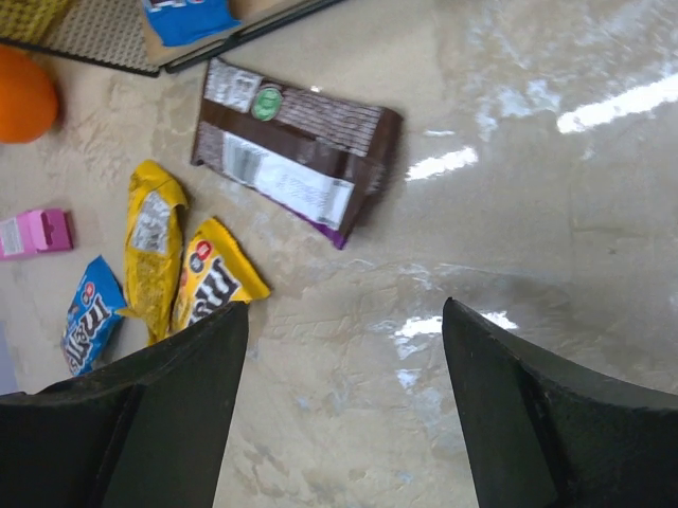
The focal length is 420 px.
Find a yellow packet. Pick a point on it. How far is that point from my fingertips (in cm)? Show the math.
Where the fingertips would meet: at (343, 310), depth ≈ 14.9 cm
Yellow packet: at (154, 240), depth ≈ 27.0 cm
Ahead = object depth − fingertip depth = 27.0 − 14.9 = 12.1 cm
Right of the fingertips ≈ -12.4 cm
Down from the fingertips ≈ -3.1 cm
Distance = √(ahead² + right² + down²) = √(12.1² + (-12.4)² + (-3.1)²) = 17.6 cm
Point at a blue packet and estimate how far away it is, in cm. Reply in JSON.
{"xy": [182, 21], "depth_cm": 20.9}
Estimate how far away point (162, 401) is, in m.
0.083
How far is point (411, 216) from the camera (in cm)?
18.1
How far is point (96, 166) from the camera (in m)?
0.341
